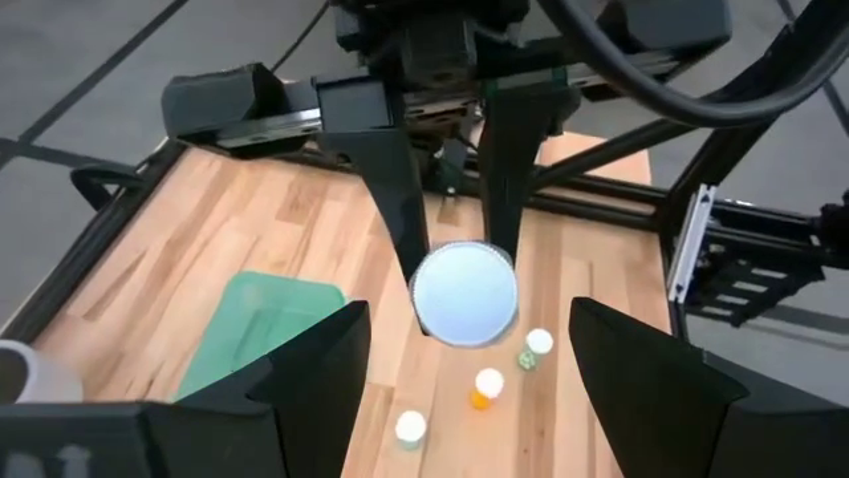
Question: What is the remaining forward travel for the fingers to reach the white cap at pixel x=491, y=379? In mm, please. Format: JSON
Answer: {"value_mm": 258}

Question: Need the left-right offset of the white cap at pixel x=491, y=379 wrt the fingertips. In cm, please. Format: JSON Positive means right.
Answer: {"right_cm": 5.1}

